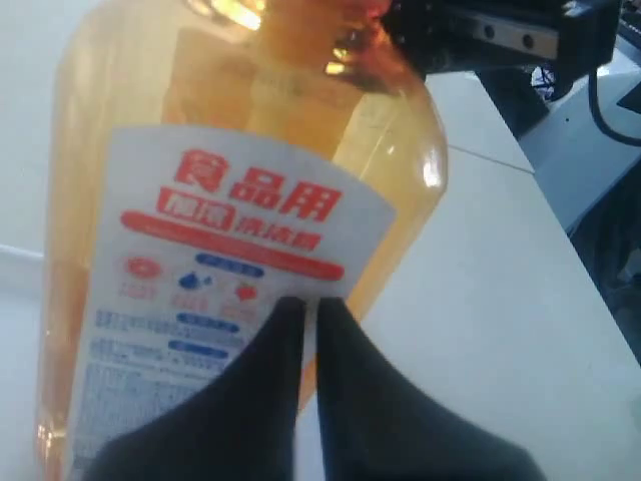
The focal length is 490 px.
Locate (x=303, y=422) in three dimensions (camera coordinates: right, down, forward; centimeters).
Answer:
(-0.8, 11.1, 26.9)

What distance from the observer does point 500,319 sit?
15.25 inches

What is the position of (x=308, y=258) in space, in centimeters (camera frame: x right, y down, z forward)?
(-0.2, 1.0, 11.8)

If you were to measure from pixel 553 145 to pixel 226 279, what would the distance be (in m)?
1.13

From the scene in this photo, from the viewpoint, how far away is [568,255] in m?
0.49

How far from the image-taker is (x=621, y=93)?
1018 millimetres

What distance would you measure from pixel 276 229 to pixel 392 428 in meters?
0.06

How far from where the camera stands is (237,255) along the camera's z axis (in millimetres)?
117

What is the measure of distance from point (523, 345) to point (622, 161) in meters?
0.90

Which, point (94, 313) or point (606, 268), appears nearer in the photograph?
point (94, 313)

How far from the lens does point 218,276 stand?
0.12 meters

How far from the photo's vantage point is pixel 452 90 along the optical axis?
0.74 metres

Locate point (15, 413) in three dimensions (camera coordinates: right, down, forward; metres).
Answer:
(-0.137, 0.088, 0.226)

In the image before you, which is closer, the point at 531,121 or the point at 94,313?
the point at 94,313

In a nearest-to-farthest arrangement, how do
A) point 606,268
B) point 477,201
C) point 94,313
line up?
1. point 94,313
2. point 477,201
3. point 606,268

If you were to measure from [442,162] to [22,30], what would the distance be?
1.444 feet

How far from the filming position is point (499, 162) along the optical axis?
0.60 meters

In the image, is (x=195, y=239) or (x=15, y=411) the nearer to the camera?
(x=195, y=239)

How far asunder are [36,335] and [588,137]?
1108 mm

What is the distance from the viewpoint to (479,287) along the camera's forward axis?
1.342 feet

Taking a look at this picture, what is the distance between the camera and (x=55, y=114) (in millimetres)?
399

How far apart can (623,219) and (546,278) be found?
3.075 ft

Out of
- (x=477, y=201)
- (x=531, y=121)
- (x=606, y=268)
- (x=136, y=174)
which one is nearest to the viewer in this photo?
(x=136, y=174)
